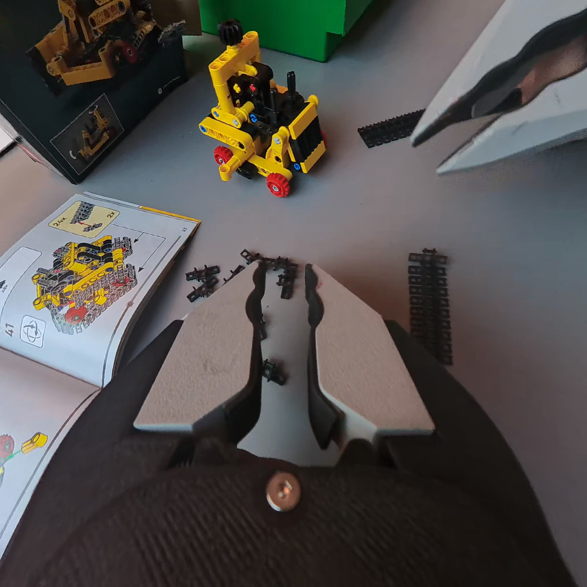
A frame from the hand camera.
the joined black track strip at pixel 429,305 range from camera: 167 millimetres
more distant of the spot at pixel 579,477 / the dark set box at pixel 56,61: the dark set box at pixel 56,61
the open instruction booklet at pixel 56,283 depth value: 166 millimetres
distance from camera to the spot at pixel 351,382: 74 millimetres
depth of the spot at pixel 154,173: 218 millimetres
nearer of the spot at pixel 379,97 and the spot at pixel 463,373: the spot at pixel 463,373
